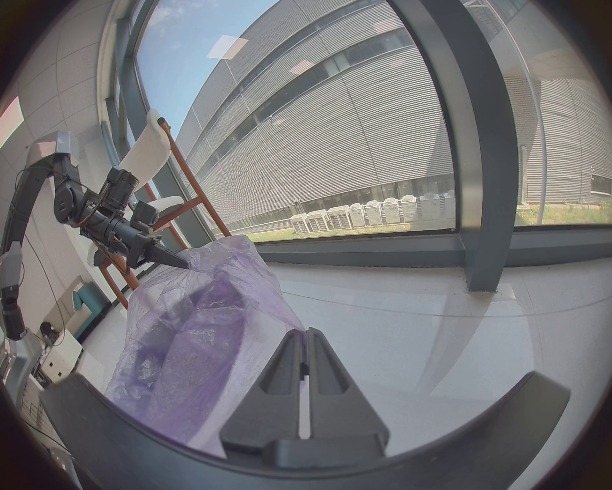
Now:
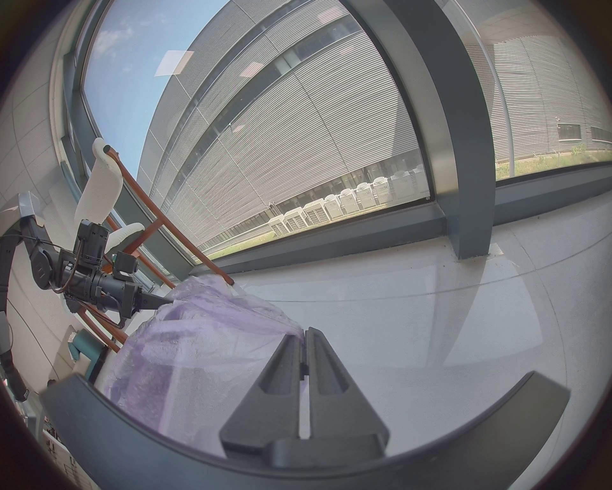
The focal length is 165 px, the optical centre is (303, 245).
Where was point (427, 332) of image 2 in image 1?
[428, 347]
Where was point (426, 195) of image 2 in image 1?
[452, 225]
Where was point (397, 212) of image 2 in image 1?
[422, 237]
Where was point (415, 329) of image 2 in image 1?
[418, 343]
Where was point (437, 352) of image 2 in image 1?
[433, 366]
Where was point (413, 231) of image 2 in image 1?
[434, 257]
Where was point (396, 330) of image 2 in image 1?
[402, 340]
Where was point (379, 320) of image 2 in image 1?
[389, 329]
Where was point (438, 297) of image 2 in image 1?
[444, 319]
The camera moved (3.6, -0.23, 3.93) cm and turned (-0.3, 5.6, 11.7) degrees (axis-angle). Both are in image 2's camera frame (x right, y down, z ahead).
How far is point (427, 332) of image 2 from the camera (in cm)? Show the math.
Same point in image 1: (428, 347)
Lens distortion: too large to triangulate
Depth by eye ≈ 19.7 cm
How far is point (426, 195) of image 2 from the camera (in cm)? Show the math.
Same point in image 1: (452, 225)
Lens distortion: too large to triangulate
Depth by eye ≈ 32.8 cm
